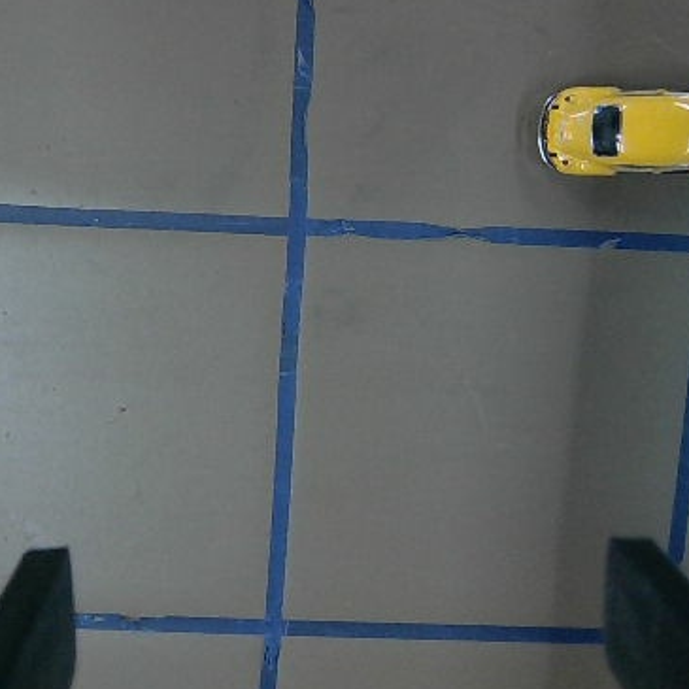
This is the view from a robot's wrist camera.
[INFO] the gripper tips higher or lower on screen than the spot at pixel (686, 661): higher
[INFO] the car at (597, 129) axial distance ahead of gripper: 31.3 cm
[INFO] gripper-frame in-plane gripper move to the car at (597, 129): 16.0 cm to the right; 8.6 cm up
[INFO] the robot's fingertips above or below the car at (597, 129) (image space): below
